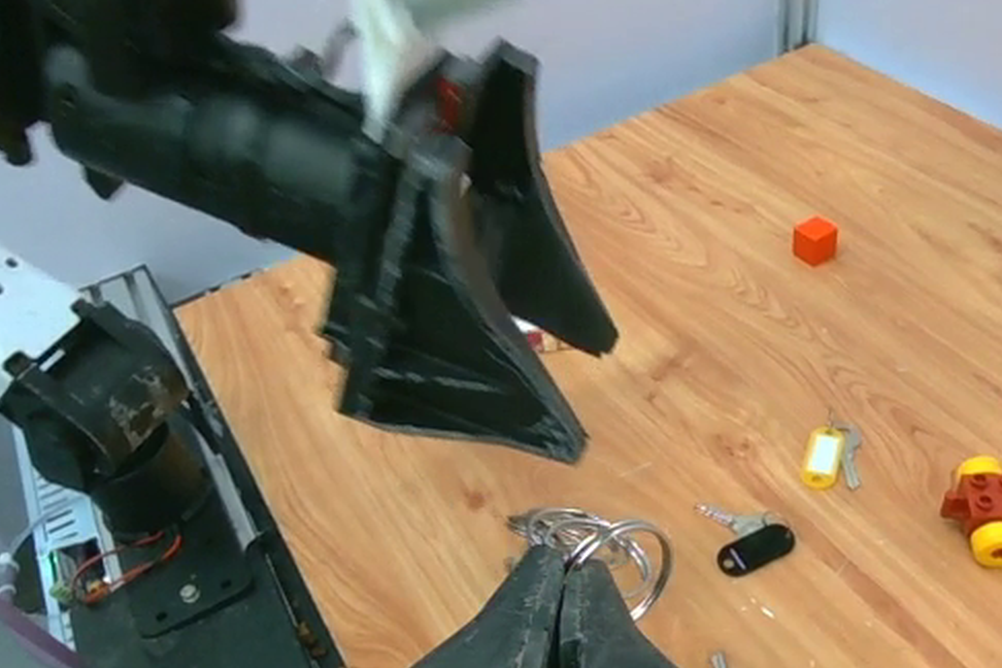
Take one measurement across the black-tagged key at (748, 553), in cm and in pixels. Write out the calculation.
Physical span ≈ 4.8 cm
Endpoints: (720, 568), (792, 532)
Span in the image = √((792 − 720)² + (568 − 532)²) = 80 px
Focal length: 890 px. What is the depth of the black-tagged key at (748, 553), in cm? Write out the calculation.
Distance = focal length × physical span / span in the image = 890 × 4.8 / 80 = 53.4 cm
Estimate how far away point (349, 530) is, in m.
0.56
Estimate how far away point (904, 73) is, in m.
0.88
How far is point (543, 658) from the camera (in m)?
0.10
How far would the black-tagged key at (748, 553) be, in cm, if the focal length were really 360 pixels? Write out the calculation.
Distance = focal length × physical span / span in the image = 360 × 4.8 / 80 = 21.6 cm
